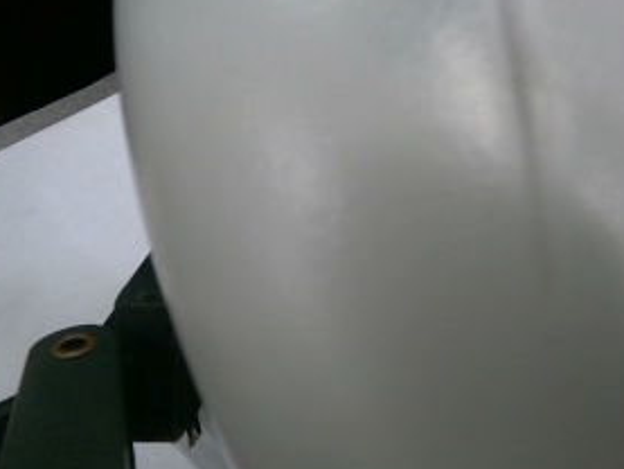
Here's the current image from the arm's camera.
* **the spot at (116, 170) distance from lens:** 43.2 centimeters
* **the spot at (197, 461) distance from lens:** 28.4 centimeters
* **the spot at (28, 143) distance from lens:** 44.7 centimeters
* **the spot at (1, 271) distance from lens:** 35.7 centimeters
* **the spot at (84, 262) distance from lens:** 36.7 centimeters
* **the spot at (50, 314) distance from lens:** 33.8 centimeters
